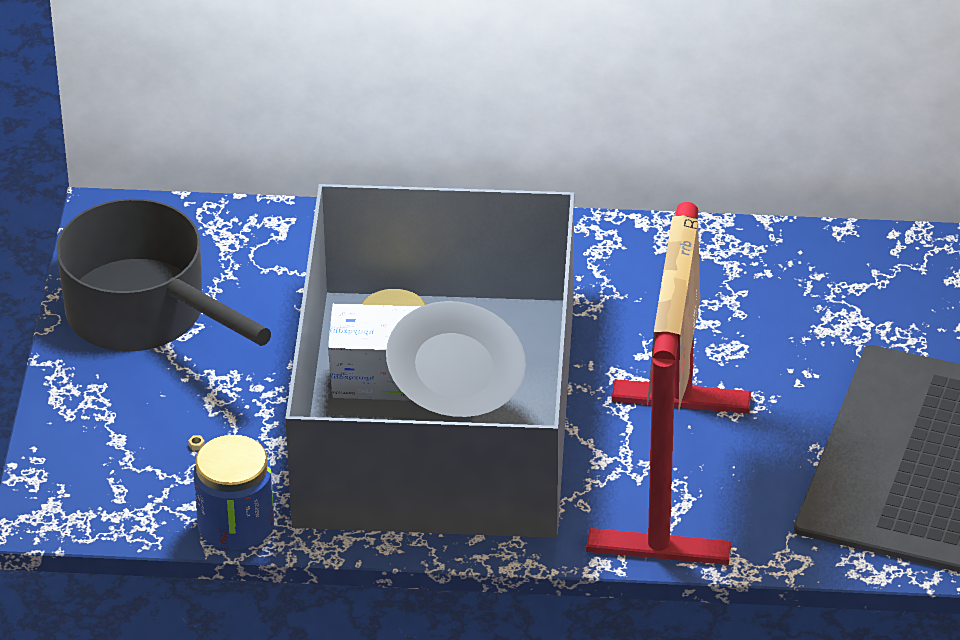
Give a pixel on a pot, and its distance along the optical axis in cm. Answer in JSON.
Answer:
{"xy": [138, 277], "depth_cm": 485.5}

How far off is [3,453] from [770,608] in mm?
1106

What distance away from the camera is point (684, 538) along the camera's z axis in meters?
4.507

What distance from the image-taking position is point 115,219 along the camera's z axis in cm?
483.6

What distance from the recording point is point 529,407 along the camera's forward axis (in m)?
4.681

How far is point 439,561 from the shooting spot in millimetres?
4501

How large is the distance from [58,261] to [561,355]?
64.7cm

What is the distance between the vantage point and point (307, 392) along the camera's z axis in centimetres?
463.0

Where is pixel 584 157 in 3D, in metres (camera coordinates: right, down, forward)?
(0.129, -0.200, 4.966)

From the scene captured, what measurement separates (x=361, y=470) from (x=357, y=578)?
0.126 m

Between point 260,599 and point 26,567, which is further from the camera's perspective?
point 260,599

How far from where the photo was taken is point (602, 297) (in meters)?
4.826

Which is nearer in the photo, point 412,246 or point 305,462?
point 305,462

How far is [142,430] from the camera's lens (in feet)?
15.298

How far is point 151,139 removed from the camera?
4.998m

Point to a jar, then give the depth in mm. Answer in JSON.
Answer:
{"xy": [233, 492], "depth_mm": 4455}

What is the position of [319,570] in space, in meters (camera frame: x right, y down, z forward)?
(-0.179, 0.280, 4.500)

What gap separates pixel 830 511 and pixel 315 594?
3.662 ft

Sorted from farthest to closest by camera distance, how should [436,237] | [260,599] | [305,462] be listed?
[260,599] → [436,237] → [305,462]
